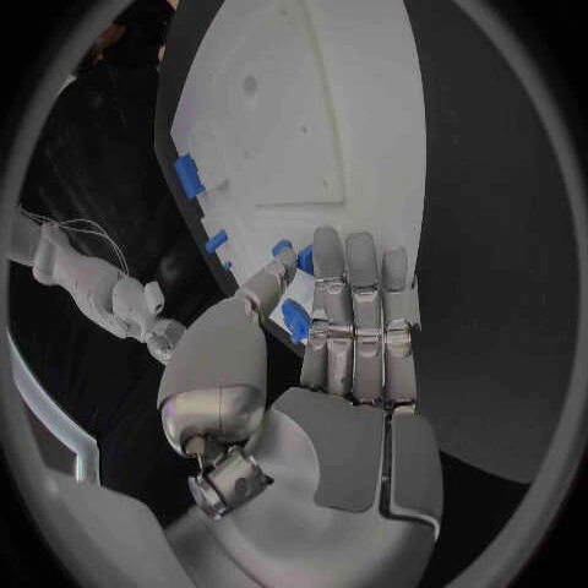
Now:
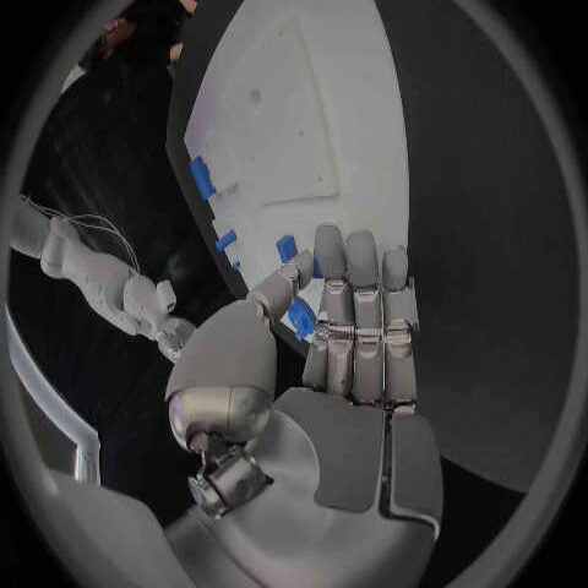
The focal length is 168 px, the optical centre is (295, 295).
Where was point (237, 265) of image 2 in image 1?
[228, 265]
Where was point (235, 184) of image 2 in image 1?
[226, 181]
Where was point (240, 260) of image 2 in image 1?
[232, 260]
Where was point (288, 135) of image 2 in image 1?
[288, 131]
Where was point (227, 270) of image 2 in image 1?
[218, 271]
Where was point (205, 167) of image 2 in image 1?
[193, 163]
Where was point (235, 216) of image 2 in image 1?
[226, 215]
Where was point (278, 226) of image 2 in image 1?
[275, 229]
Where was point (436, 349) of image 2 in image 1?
[437, 359]
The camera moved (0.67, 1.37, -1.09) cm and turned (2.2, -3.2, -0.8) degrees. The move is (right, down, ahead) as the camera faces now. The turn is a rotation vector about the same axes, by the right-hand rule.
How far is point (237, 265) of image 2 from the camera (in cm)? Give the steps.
In image 1: (228, 265)
Lens distortion: small
Corrected for the turn = (228, 265) rotated by (-2.2, 3.2, 0.8) degrees = (239, 271)
Disparity in y = 271 - 265 = 6 px, too small to triangulate
Depth ≈ 32.4 cm
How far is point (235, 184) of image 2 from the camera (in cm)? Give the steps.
In image 1: (226, 181)
Lens distortion: too large to triangulate
Depth ≈ 20.2 cm
